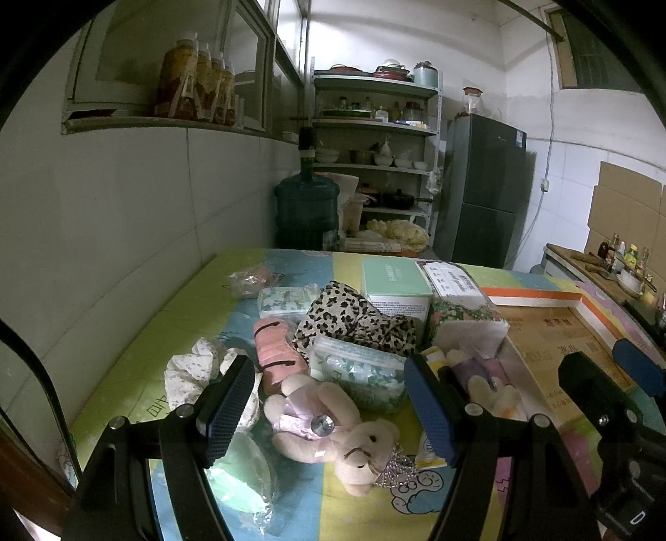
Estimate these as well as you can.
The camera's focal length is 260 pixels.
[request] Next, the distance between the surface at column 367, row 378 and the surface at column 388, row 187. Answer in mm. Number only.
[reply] 2196
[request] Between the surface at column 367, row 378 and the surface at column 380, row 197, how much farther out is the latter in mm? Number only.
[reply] 1770
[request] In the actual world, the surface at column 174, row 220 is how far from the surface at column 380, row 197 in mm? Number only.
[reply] 1839
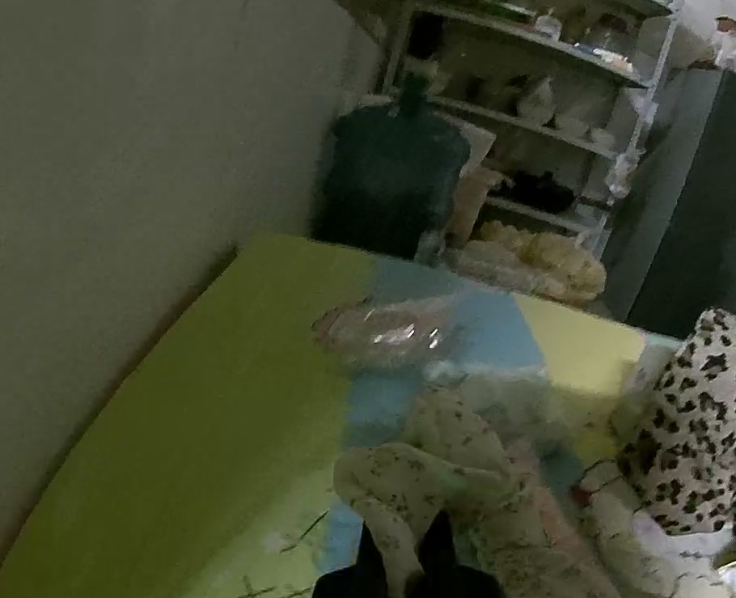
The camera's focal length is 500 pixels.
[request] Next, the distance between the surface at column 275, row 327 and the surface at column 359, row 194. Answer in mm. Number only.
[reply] 683
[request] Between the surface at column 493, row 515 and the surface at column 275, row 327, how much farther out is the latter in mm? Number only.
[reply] 196
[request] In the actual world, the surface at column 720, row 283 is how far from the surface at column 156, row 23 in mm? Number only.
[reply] 2270
